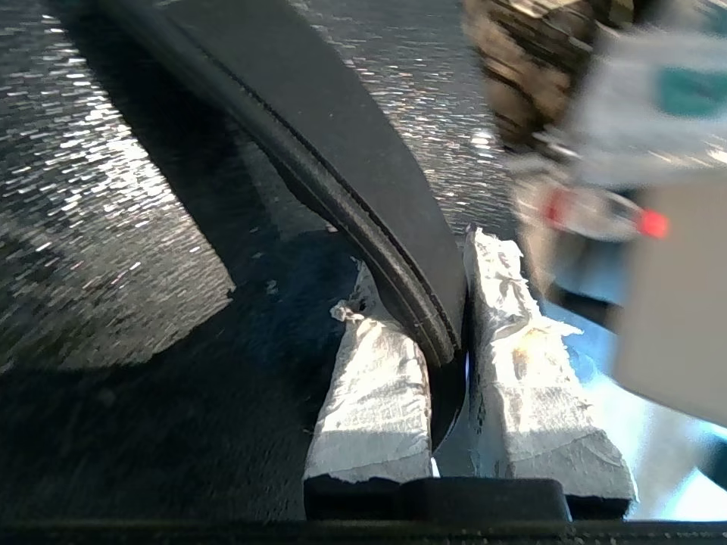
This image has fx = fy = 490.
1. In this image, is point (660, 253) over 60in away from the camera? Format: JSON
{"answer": false}
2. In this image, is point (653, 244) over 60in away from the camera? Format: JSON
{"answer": false}
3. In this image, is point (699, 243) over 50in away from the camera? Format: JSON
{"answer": false}
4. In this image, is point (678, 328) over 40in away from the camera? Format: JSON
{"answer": false}
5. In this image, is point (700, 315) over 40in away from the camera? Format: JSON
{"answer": false}
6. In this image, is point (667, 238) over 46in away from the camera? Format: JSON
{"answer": false}
